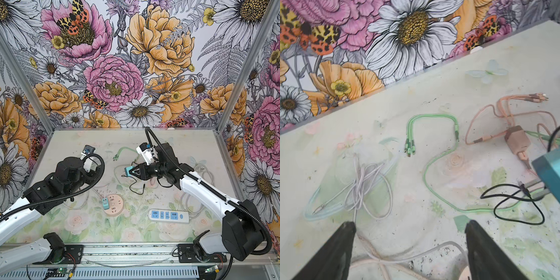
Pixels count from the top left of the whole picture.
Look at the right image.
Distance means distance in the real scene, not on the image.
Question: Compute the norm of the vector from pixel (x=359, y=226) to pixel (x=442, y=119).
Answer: ~31.5 cm

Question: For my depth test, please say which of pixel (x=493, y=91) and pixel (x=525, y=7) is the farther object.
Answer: Pixel (x=525, y=7)

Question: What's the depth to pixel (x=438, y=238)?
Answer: ~32.7 cm

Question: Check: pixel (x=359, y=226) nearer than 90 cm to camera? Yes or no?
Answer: Yes

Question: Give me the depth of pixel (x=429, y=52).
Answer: ~58.8 cm

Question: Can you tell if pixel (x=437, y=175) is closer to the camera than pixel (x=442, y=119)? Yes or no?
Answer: Yes

